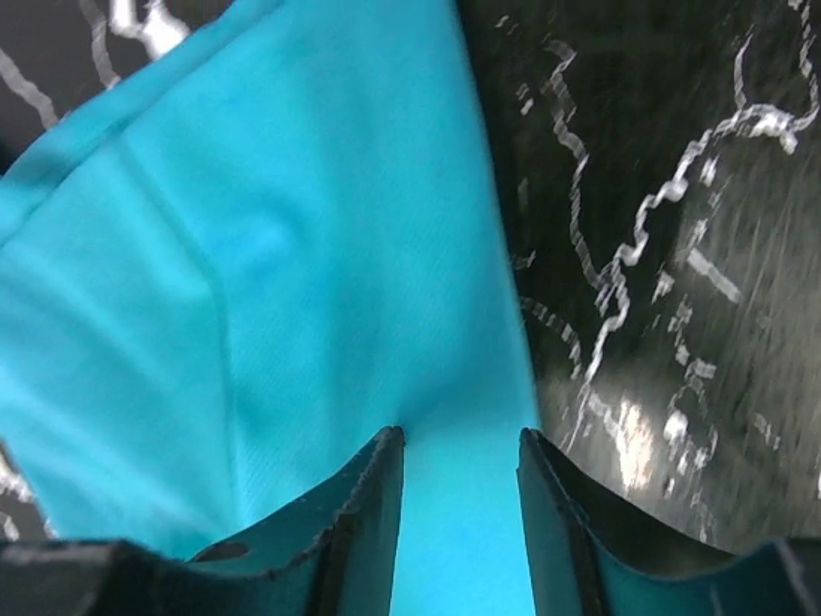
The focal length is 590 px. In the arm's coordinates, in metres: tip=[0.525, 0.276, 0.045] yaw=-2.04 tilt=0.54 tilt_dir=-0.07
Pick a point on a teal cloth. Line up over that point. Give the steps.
Teal cloth: at (244, 269)
Where the gripper would land: (474, 408)
Error right in the image ~ -0.063 m
Error up in the image ~ 0.039 m
Image right, in the arm's axes = (cos(yaw), sin(yaw)) = (cos(-2.04), sin(-2.04)) = (-0.452, -0.892)
Image up, in the arm's axes = (-sin(yaw), cos(yaw)) = (0.892, -0.452)
Move = error right * image right + error up * image up = -0.063 * (-0.452, -0.892) + 0.039 * (0.892, -0.452) = (0.063, 0.039) m
Target = tip + move = (0.525, 0.276) + (0.063, 0.039) = (0.588, 0.315) m
Distance to move = sqrt(0.063**2 + 0.039**2) = 0.074 m
Lined up before moving (within 0.02 m)? 0.074 >= 0.02, so no
